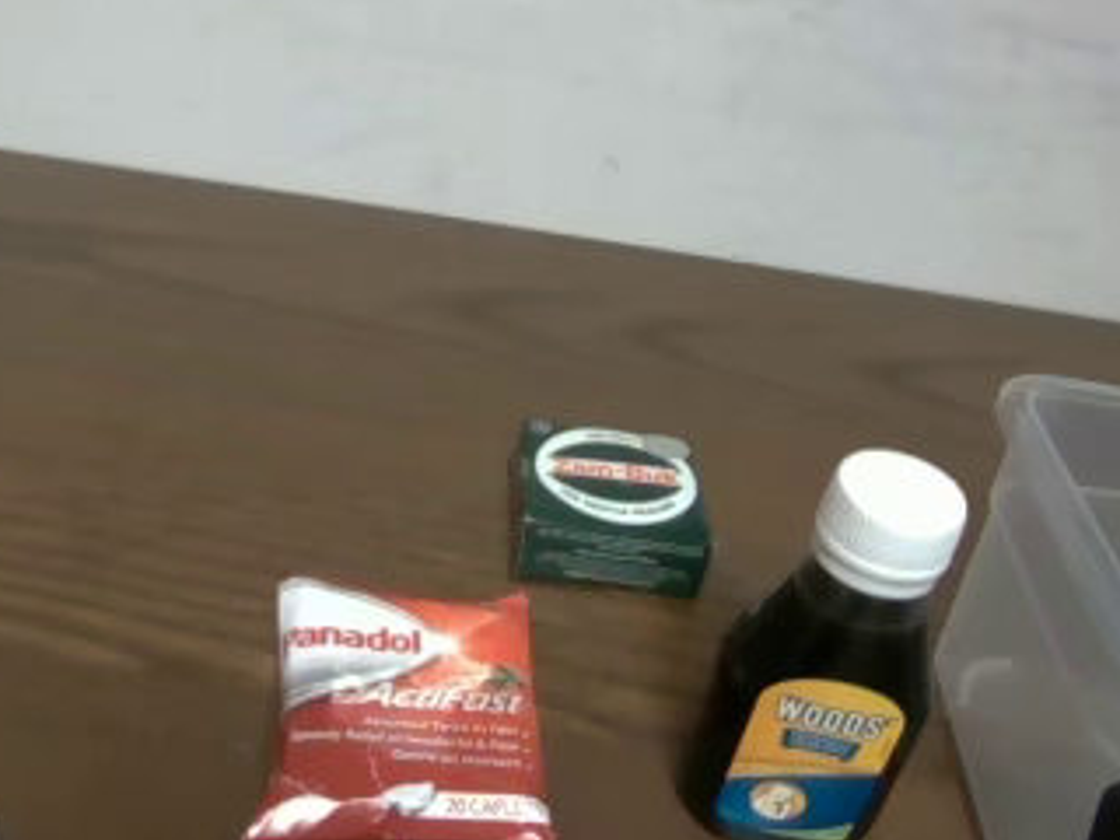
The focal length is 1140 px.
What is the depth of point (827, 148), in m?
0.575
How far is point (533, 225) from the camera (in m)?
0.610
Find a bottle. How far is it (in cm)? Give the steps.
Position in the image: (813, 712)
Edge pixels: (741, 622), (930, 685)
Size in pixels = √((930 − 741)² + (685 − 622)²) = 199 px
Real size ≈ 4.5 cm
Distance = focal length × real size ÷ size in pixels = 1140 × 4.5 ÷ 199 = 25.8 cm
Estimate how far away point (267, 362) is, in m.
0.468
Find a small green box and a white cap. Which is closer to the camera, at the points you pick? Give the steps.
Small green box: pixel (614, 519), depth ≈ 36.8 cm
White cap: pixel (894, 512), depth ≈ 23.9 cm
Compare the depths: 23.9 < 36.8
Answer: white cap
